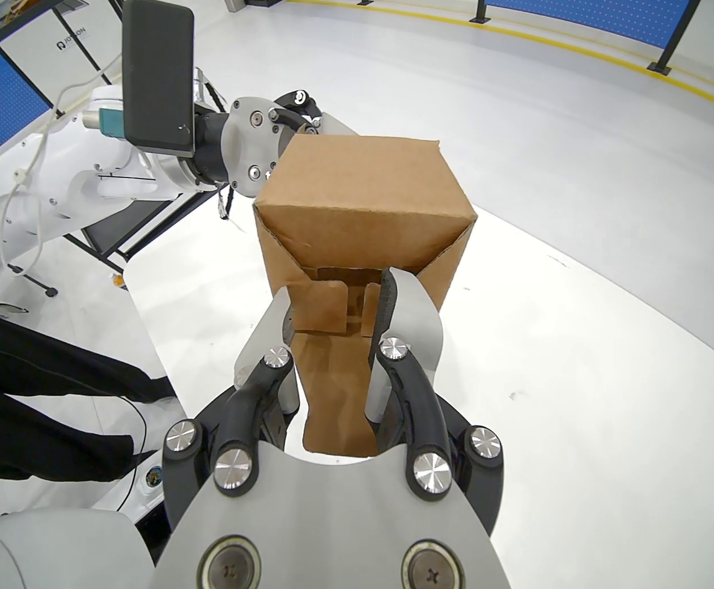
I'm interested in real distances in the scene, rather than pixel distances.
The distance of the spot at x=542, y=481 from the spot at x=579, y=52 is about 2.87 meters.
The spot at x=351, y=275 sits 0.14 meters from the camera.
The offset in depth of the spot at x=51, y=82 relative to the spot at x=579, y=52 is 0.69 meters.
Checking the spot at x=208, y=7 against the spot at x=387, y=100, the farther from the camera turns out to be the spot at x=208, y=7.
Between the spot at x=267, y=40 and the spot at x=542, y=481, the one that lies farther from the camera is the spot at x=267, y=40.
